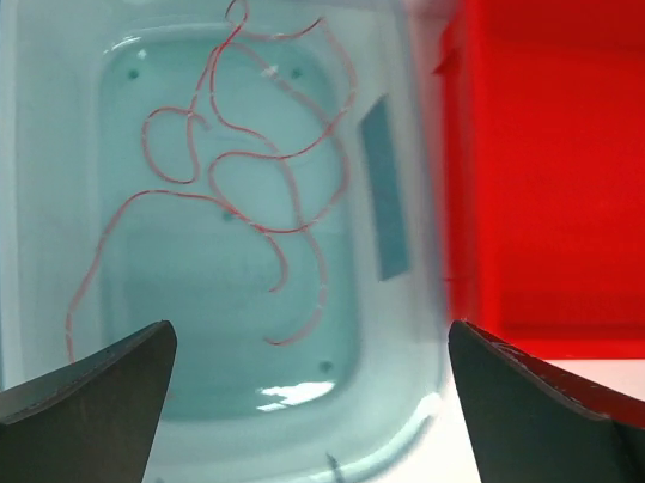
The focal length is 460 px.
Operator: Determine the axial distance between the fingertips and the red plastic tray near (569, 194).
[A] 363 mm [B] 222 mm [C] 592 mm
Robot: [B] 222 mm
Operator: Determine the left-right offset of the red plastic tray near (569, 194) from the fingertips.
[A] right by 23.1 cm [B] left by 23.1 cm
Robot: [A] right by 23.1 cm
